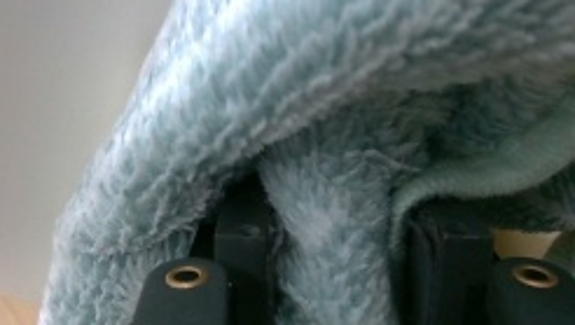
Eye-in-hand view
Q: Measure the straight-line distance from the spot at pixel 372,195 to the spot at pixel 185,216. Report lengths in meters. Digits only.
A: 0.030
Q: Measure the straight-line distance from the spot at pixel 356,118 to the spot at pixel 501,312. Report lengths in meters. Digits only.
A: 0.032
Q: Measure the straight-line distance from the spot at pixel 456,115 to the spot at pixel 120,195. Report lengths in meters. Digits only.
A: 0.053
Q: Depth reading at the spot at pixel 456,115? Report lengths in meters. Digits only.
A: 0.077
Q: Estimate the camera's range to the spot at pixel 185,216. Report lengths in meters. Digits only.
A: 0.082
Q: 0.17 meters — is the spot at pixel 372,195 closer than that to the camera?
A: Yes
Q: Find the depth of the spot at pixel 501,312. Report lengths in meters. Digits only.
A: 0.064
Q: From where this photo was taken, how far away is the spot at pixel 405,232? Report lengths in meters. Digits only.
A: 0.082
